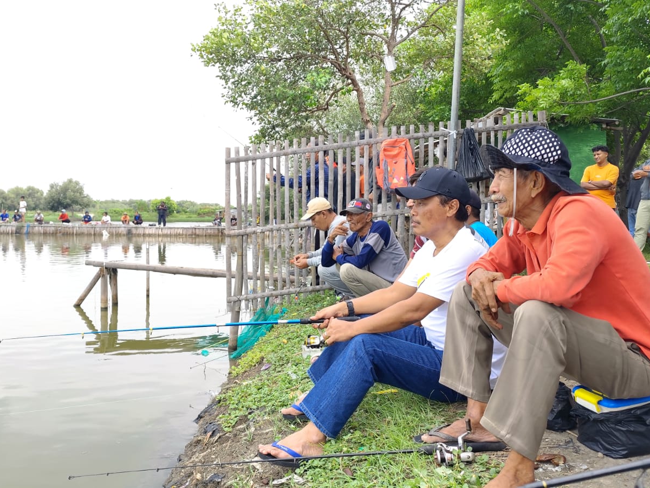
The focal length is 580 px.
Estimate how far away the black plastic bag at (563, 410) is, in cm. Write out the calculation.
Opposite edges: (563, 382), (555, 431)
Physical size ~ 24.8 cm
Size in the image = sqrt((563 - 555)**2 + (431 - 382)**2) = 50 px
Distance from the camera = focal length * physical size / size in the image = 580 * 24.8 / 50 = 287.7 cm
